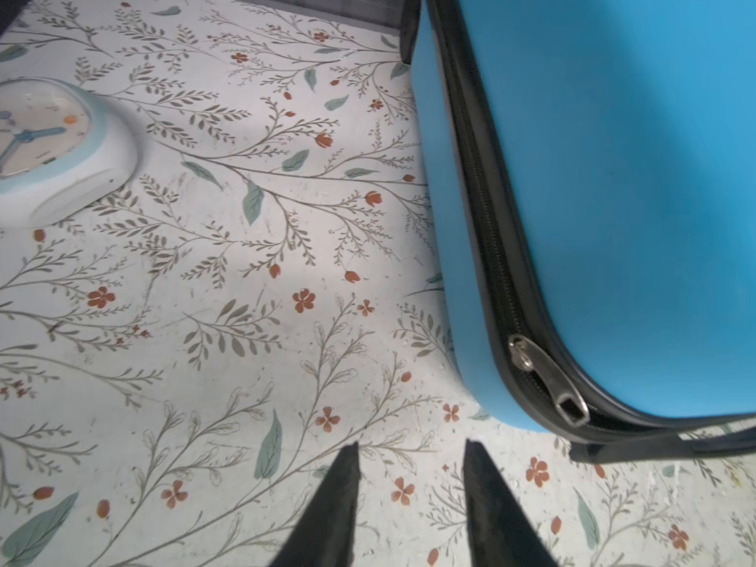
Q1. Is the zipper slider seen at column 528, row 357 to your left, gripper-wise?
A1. No.

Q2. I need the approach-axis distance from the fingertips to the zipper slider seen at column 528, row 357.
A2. Around 43 mm.

